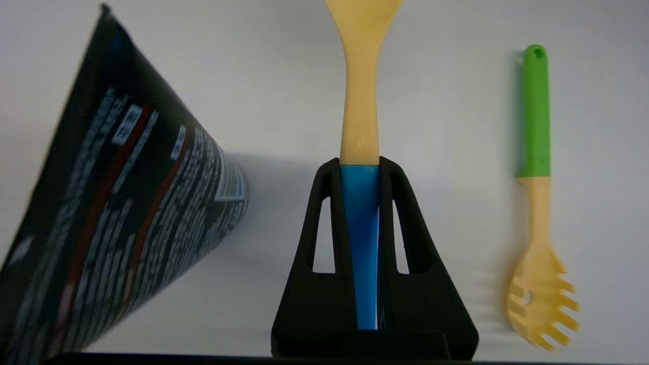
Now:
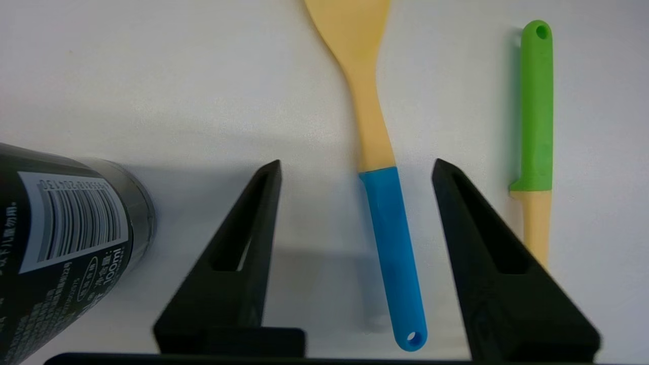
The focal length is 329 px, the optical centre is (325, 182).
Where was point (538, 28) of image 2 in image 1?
[535, 50]
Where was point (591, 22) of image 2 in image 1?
[581, 44]
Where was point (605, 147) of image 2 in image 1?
[597, 142]
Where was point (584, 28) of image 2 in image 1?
[575, 49]
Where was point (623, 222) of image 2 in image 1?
[616, 204]
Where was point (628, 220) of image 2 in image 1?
[620, 203]
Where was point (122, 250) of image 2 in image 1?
[241, 206]
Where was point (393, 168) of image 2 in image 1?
moved
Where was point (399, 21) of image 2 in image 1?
[427, 48]
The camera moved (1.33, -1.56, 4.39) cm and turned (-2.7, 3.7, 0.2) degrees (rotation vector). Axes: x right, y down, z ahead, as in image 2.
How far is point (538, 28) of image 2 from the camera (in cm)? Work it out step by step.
Same point in image 1: (535, 50)
Lens distortion: small
Corrected for the turn = (535, 50) rotated by (2.7, -3.7, -0.2) degrees = (510, 36)
Parallax in x = 510 - 538 = -28 px
Pixels from centre = 510 - 325 = 185 px
Depth = (focal length * move right - pixels from centre * move ahead) / parallax = (329 * 1.33 - 185 * 4.39) / (-28) = (437.57 - 812.15) / (-28) = -374.58 / (-28) = 13.4 cm
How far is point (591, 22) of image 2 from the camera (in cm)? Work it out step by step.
Same point in image 1: (581, 44)
Lens distortion: small
Corrected for the turn = (581, 44) rotated by (2.7, -3.7, -0.2) degrees = (553, 32)
Parallax in x = 553 - 591 = -38 px
Pixels from centre = 553 - 325 = 228 px
Depth = (focal length * move right - pixels from centre * move ahead) / parallax = (329 * 1.33 - 228 * 4.39) / (-38) = (437.57 - 1000.92) / (-38) = -563.35 / (-38) = 14.8 cm
